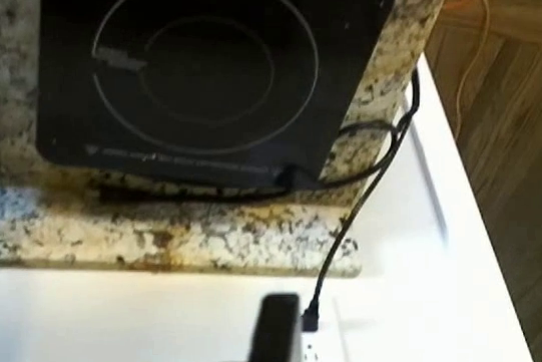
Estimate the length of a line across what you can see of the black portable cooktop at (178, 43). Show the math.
Actual size ≈ 29.8 cm
Edge pixels: (41, 43), (376, 43)
Size in the image = 376 - 41 = 335 px
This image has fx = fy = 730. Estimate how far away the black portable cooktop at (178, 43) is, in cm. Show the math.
Depth = focal length × actual size / size in the image = 730 × 29.8 / 335 = 64.9 cm
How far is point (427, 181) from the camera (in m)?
1.092
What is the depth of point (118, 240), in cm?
84.1
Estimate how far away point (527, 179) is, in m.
2.610
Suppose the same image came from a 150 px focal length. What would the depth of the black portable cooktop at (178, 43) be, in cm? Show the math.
Depth = focal length × actual size / size in the image = 150 × 29.8 / 335 = 13.3 cm
